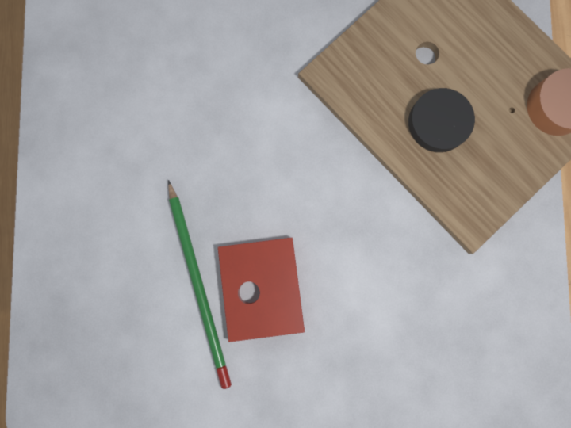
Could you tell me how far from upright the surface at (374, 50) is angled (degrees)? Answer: about 90°
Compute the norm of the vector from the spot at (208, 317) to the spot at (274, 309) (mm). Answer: about 45 mm
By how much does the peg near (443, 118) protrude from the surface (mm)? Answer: about 11 mm
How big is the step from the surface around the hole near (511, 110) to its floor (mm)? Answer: about 4 mm
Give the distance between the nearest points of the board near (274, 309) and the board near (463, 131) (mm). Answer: about 81 mm
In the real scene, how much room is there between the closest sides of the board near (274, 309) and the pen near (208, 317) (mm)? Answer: about 7 mm
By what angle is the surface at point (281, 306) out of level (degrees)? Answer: about 0°
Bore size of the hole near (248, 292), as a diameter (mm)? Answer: about 15 mm
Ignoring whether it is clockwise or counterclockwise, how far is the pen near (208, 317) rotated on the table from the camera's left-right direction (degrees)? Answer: about 73°
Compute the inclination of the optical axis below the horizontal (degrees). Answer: about 84°
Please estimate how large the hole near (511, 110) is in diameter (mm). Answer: about 4 mm
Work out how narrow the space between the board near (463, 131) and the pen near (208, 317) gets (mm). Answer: about 116 mm
